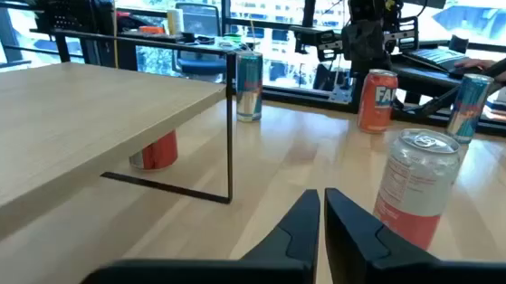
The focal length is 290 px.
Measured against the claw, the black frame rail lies left.
